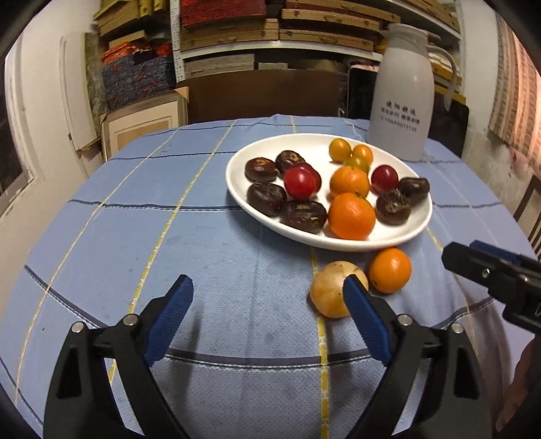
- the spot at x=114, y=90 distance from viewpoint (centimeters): 90.0
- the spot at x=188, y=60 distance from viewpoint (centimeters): 85.2
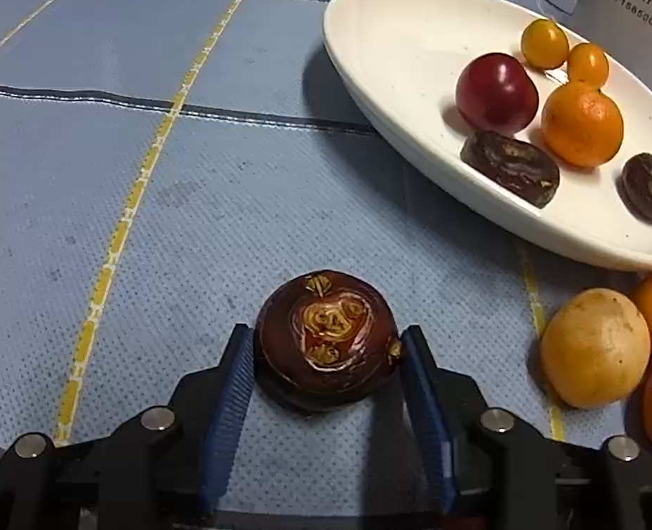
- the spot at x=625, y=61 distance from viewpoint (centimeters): 31.7
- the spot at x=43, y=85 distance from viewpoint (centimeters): 18.8
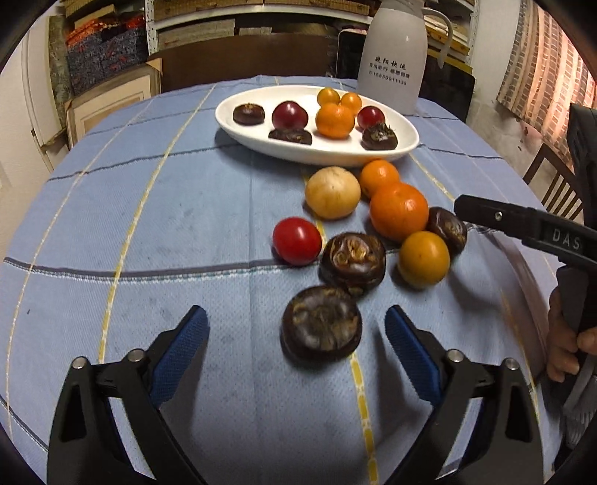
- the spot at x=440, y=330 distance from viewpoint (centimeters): 12.3
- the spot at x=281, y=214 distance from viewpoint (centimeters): 17.8
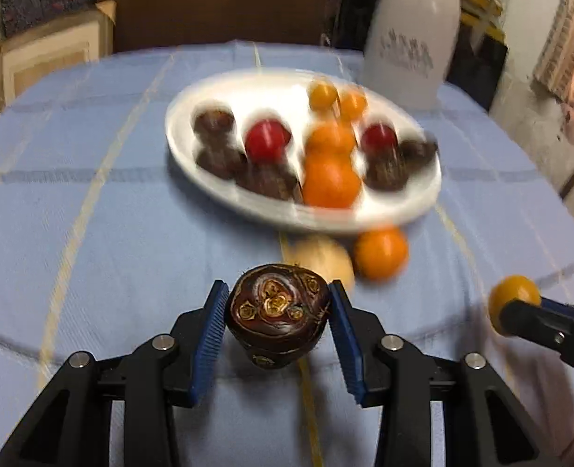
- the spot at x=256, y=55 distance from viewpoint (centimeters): 46.3
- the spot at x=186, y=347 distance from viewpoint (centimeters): 7.9
